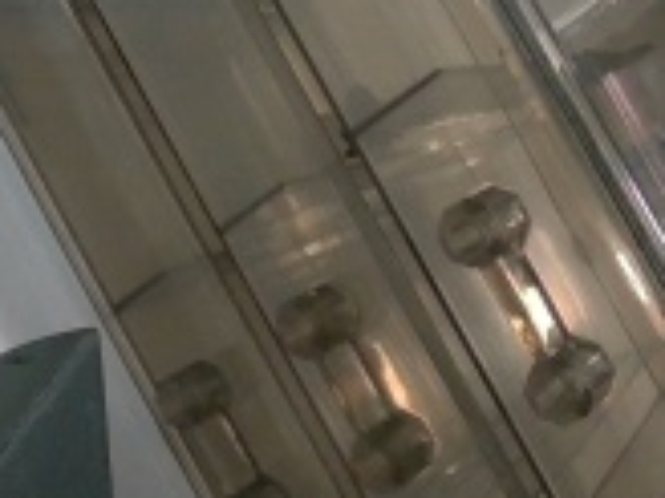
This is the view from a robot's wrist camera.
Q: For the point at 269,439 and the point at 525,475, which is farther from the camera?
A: The point at 269,439.
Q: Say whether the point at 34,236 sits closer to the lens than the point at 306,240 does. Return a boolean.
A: False
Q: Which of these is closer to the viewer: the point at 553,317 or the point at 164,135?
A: The point at 553,317.
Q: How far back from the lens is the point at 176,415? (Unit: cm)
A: 16.7 centimetres.
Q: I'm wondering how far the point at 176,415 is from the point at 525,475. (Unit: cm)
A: 6.8 centimetres.
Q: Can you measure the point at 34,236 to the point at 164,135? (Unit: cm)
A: 3.8 centimetres.
